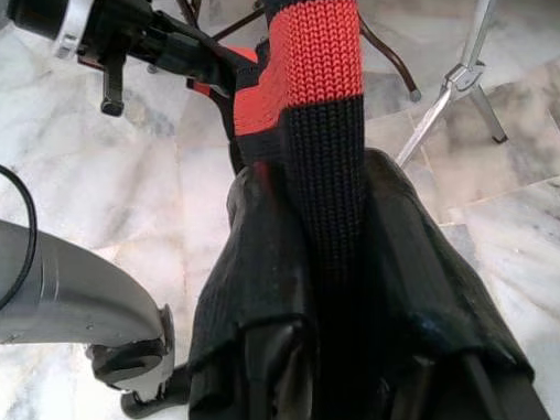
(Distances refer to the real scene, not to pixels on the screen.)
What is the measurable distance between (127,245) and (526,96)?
1037mm

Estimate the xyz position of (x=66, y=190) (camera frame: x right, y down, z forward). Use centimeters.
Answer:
(-52.3, -4.8, 108.1)

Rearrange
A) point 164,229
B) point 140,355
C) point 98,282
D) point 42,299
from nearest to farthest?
point 42,299
point 98,282
point 140,355
point 164,229

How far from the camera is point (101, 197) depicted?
1.061 meters

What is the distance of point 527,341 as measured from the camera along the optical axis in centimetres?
80.9

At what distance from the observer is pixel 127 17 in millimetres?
262

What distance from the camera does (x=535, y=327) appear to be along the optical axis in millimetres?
820

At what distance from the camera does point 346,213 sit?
0.067 m

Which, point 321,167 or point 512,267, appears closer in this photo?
point 321,167

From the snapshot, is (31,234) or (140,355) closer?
(31,234)

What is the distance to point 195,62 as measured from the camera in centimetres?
30.2

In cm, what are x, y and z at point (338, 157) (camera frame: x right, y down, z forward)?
(0.9, -0.8, 6.6)

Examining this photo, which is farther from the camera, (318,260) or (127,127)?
(127,127)

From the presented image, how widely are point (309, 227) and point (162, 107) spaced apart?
1219mm

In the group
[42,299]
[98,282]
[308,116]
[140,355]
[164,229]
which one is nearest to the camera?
[308,116]

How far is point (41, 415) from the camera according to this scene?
846mm

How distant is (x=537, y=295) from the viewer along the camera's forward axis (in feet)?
2.789

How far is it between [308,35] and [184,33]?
25.4cm

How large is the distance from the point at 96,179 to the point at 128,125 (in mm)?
182

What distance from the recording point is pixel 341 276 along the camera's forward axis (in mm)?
69

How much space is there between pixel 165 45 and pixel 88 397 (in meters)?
0.796

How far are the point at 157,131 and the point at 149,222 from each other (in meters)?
0.276

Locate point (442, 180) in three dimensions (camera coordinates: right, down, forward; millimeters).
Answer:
(368, -67, 1004)
